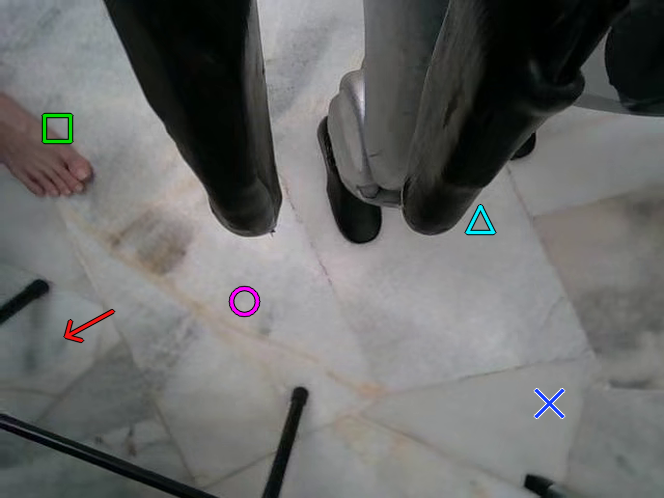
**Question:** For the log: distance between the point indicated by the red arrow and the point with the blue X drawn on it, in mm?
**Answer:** About 721 mm

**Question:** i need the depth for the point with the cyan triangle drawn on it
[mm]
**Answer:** About 609 mm

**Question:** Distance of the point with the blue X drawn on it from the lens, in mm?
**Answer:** About 608 mm

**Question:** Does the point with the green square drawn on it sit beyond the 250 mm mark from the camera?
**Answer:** Yes

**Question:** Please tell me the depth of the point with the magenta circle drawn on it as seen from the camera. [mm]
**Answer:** About 608 mm

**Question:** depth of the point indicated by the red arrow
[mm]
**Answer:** About 599 mm

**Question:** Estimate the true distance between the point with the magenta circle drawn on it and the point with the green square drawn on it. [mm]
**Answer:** About 373 mm

